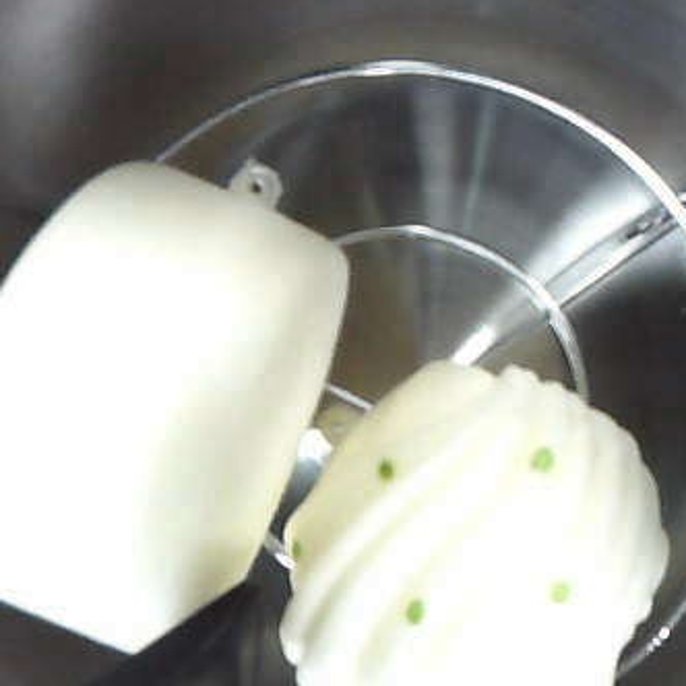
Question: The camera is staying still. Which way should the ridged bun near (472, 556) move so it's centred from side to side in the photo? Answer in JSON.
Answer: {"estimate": "left"}

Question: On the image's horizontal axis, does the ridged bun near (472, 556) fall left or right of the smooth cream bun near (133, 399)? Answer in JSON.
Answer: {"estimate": "right"}

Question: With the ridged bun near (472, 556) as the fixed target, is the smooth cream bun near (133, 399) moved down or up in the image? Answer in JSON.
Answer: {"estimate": "down"}

